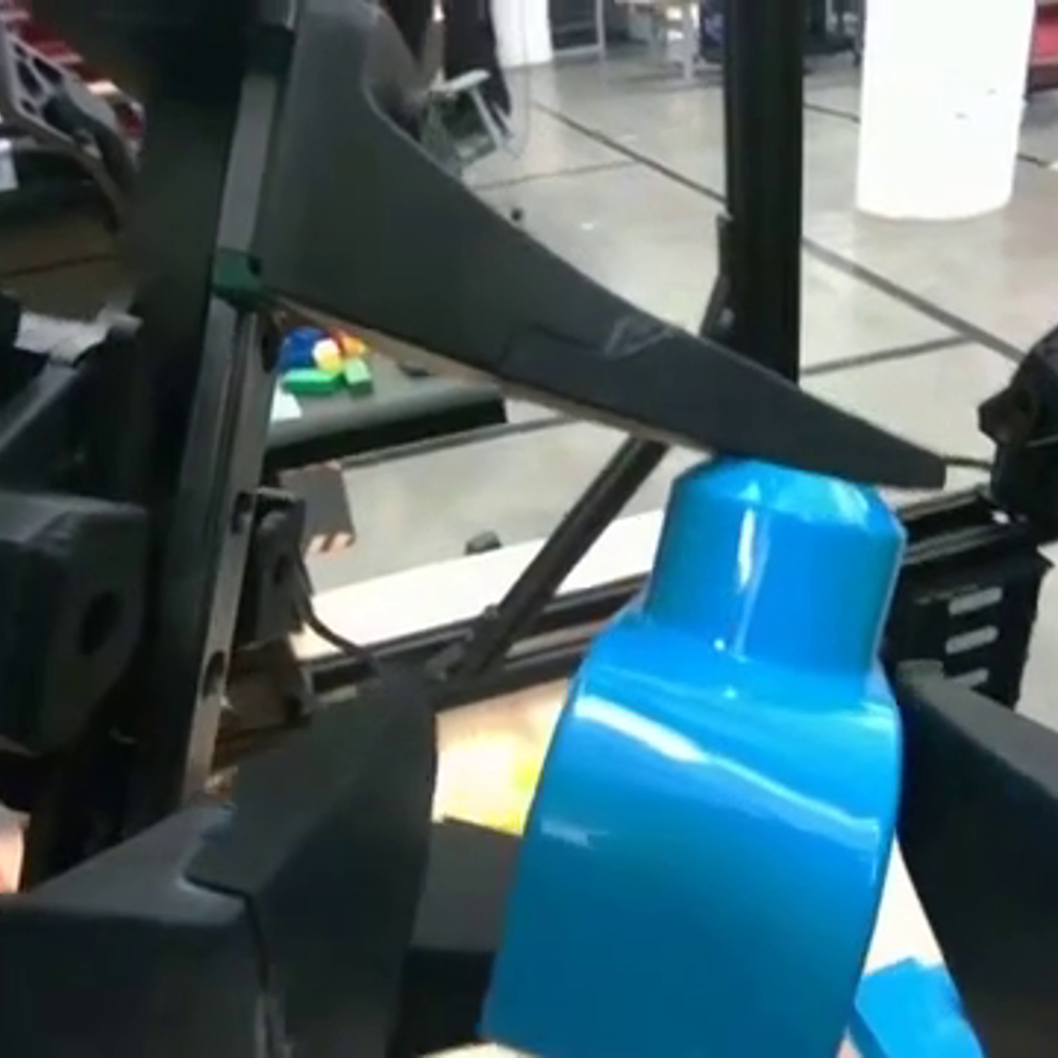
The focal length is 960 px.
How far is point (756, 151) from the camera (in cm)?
52.1
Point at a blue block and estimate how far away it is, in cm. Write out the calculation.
Pixel: (695, 900)
Endpoints: (555, 737), (893, 815)
Size in pixels = √((893 - 555)² + (815 - 737)²) = 347 px
True size ≈ 2.9 cm
Distance from the camera = focal length · true size / size in pixels = 960 · 2.9 / 347 = 8.0 cm
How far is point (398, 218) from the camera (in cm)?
8.7
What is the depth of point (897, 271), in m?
3.894
